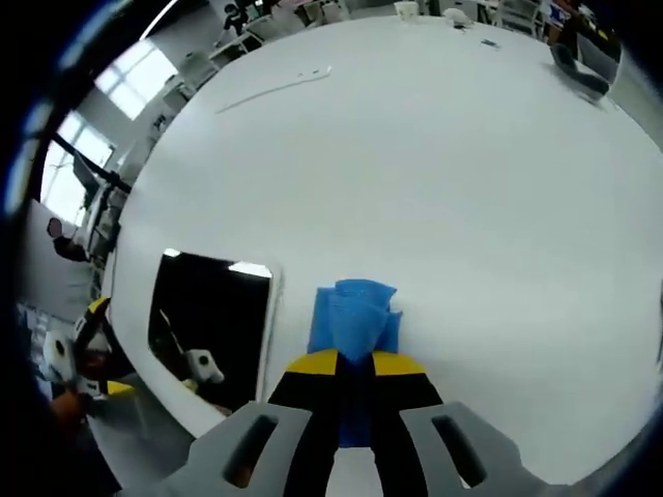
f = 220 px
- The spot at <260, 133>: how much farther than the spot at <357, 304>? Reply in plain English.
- Around 16 centimeters, I think.
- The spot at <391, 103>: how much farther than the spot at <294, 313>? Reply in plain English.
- Around 5 centimeters, I think.
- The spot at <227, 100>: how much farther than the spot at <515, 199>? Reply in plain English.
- Around 24 centimeters, I think.
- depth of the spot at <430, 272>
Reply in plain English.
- 15 centimeters from the camera.
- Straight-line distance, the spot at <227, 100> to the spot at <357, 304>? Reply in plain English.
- Roughly 58 centimeters in a straight line.
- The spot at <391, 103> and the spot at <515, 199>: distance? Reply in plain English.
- Around 19 centimeters, point to point.
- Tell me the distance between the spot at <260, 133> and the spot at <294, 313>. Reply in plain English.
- Straight line: 26 centimeters.
